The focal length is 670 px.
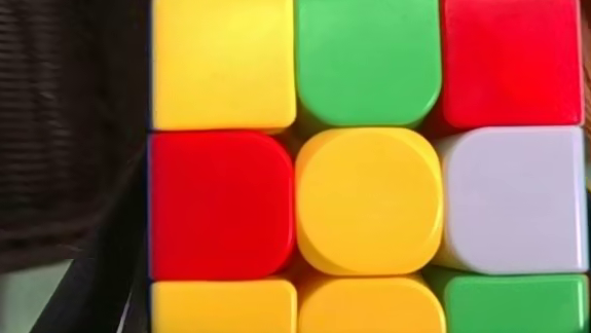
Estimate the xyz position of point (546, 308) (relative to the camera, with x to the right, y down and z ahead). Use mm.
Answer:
(30, 17, 80)

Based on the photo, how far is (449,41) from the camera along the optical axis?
8.2cm

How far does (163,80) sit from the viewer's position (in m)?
0.08

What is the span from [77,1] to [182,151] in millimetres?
326

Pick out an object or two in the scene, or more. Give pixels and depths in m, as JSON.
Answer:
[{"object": "cube", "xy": [369, 204], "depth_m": 0.081}]

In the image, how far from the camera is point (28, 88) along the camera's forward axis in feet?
1.16

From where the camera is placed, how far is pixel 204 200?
0.08 meters

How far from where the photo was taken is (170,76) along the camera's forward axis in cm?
8.1

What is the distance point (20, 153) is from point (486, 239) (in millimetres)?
308

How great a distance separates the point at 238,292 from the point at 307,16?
35mm

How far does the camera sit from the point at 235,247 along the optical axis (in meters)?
0.08

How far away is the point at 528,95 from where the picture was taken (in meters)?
0.08

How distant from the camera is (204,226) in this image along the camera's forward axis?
80 millimetres

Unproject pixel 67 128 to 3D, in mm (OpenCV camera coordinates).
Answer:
(-121, -20, 350)

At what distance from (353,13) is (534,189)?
3.1 centimetres
